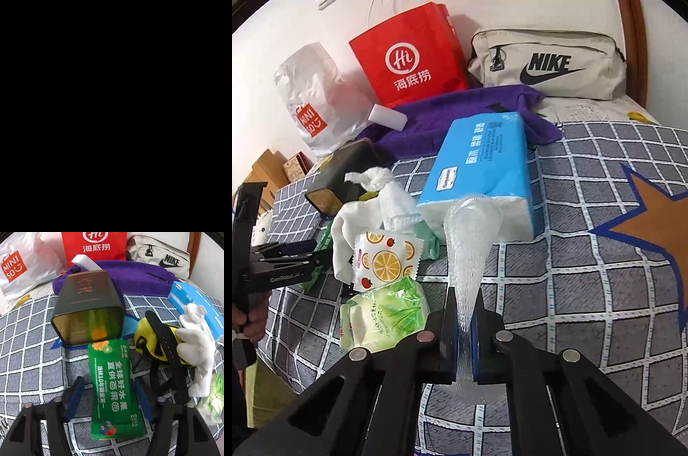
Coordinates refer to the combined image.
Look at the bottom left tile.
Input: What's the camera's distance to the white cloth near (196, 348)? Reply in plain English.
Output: Somewhere near 8.9 centimeters.
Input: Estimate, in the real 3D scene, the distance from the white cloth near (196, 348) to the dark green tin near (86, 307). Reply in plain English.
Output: Straight line: 12.5 centimeters.
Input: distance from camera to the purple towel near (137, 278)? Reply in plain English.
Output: It's about 18.7 centimeters away.
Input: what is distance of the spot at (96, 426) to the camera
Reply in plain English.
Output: That's 8.5 centimeters.
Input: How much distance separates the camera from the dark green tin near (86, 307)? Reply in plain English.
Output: Roughly 9.7 centimeters from the viewpoint.
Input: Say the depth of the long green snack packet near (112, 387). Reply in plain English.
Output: 10.4 centimeters from the camera.
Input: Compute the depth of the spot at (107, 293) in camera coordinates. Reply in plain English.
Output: Roughly 11.2 centimeters.
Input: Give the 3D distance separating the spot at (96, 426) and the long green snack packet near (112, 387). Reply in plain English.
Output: Looks like 4.7 centimeters.
